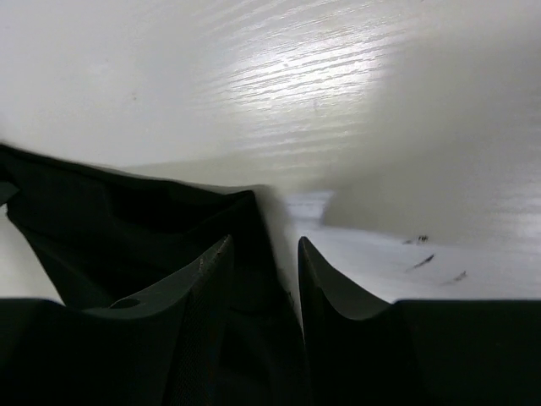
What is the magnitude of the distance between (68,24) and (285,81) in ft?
0.42

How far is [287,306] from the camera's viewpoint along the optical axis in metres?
0.19

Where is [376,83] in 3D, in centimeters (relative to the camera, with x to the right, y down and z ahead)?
(3.4, -4.1, 11.5)

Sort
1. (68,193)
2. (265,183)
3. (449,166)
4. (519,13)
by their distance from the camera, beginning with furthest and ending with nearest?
(68,193) > (265,183) > (449,166) > (519,13)

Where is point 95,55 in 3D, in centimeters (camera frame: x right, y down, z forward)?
(-9.7, -7.7, 17.5)

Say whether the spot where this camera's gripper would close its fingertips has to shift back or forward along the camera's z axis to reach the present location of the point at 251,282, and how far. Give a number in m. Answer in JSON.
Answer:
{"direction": "forward", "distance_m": 0.036}

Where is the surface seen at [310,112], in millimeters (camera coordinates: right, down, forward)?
(13, -35, 132)

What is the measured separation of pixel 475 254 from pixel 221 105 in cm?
12.3

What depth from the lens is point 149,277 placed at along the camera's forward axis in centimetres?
23.3

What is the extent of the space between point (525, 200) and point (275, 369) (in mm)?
165

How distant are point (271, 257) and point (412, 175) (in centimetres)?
8.7

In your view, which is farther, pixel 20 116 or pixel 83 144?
pixel 20 116

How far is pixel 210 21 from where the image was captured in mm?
134

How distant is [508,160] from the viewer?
10.7 centimetres

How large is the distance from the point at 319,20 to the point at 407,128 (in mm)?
49

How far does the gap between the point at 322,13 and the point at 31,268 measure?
43.9 centimetres

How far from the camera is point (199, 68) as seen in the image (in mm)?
147

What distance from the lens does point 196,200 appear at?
0.18 m

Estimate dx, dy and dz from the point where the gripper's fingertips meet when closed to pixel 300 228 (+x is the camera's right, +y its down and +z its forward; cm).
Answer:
(1.7, -0.5, 1.4)

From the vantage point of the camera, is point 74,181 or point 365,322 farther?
point 74,181

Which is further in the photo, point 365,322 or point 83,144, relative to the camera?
point 83,144

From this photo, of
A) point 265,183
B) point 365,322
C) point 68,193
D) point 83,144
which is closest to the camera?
point 365,322

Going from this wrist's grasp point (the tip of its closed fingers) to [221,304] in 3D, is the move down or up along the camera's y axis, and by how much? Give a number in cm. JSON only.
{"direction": "down", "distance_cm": 1.9}

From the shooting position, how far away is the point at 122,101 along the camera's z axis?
18.2cm

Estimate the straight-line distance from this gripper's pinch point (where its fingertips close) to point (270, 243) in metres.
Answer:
0.03

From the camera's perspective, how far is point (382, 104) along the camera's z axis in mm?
117

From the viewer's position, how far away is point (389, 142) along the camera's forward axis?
123 mm
